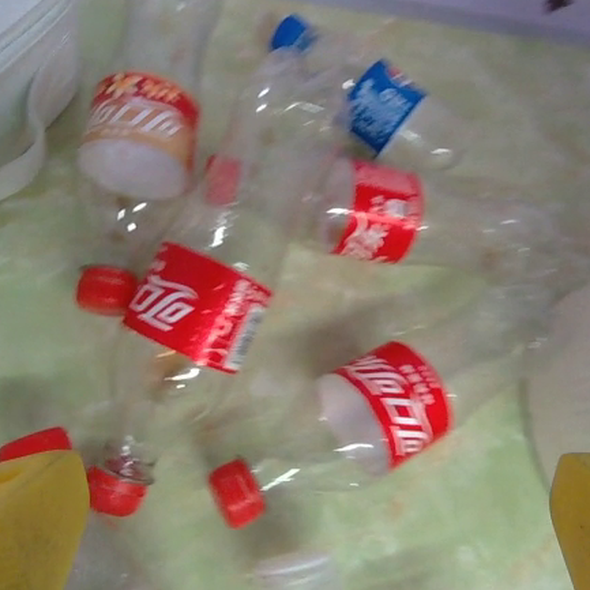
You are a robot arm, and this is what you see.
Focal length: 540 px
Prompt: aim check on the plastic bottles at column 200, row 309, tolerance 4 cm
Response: No

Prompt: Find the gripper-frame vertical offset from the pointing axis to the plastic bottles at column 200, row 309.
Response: Down 5.9 cm

